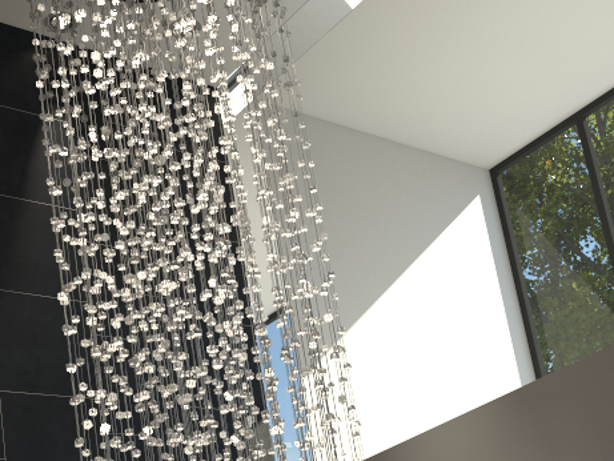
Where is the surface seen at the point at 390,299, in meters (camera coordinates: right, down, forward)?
(0.57, 0.47, 7.88)

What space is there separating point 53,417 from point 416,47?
3423 millimetres

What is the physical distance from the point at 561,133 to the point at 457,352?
75.6 inches

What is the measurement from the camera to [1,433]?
18.5 ft

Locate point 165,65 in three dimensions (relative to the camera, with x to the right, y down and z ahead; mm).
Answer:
(-867, -986, 7436)

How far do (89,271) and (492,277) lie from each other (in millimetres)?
4224

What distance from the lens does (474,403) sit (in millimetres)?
7957

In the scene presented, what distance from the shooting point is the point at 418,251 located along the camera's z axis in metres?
8.30

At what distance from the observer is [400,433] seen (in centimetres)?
736

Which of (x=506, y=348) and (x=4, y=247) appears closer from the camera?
(x=4, y=247)

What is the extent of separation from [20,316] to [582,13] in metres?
4.04

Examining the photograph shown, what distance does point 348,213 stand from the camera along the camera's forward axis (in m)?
7.99

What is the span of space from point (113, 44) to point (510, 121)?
3.37 meters

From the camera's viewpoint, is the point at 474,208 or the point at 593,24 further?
the point at 474,208

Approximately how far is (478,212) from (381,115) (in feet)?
3.98

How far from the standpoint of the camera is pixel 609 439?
17.0 ft

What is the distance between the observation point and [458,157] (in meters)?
9.05

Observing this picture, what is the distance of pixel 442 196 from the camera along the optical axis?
8.76 metres

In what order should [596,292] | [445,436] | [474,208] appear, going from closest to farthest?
1. [445,436]
2. [596,292]
3. [474,208]

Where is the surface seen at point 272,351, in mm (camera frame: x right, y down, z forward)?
(-211, 733, 6989)

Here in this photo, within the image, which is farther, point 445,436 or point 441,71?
point 441,71

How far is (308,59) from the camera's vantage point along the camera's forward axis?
760 centimetres

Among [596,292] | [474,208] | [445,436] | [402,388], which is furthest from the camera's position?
[474,208]
